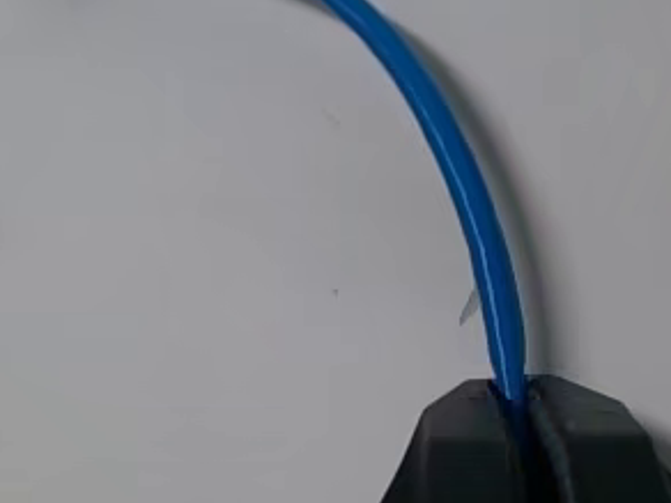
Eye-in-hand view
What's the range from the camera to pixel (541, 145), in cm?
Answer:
13.1 centimetres
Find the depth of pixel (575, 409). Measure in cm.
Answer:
8.5 centimetres
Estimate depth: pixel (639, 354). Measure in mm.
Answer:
108 millimetres
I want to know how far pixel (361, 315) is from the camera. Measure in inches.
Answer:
5.2 inches
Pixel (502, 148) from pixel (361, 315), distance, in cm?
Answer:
3.2 centimetres
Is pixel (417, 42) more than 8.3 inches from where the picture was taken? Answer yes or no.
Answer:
no
